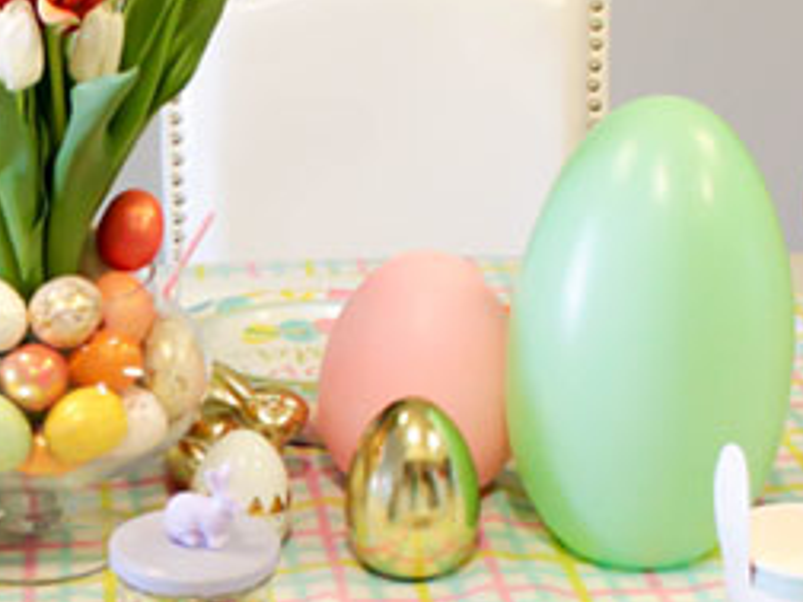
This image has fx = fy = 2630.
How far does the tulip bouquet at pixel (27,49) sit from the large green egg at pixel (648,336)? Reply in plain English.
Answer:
Straight-line distance, the large green egg at pixel (648,336) to the tulip bouquet at pixel (27,49): 0.35 m.
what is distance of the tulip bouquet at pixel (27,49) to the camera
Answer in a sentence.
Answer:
The depth of the tulip bouquet at pixel (27,49) is 1.29 m.
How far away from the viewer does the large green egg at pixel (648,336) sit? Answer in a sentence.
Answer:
The camera's distance to the large green egg at pixel (648,336) comes out to 1.35 m.
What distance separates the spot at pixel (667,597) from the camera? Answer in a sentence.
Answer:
The depth at the spot at pixel (667,597) is 1.37 m.
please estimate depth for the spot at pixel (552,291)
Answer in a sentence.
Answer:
Seen from the camera, the spot at pixel (552,291) lies at a depth of 1.38 m.
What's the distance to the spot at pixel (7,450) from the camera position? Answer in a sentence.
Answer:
The distance between the lens and the spot at pixel (7,450) is 1.36 m.
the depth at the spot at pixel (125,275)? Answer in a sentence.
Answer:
Looking through the camera, the spot at pixel (125,275) is about 1.40 m away.
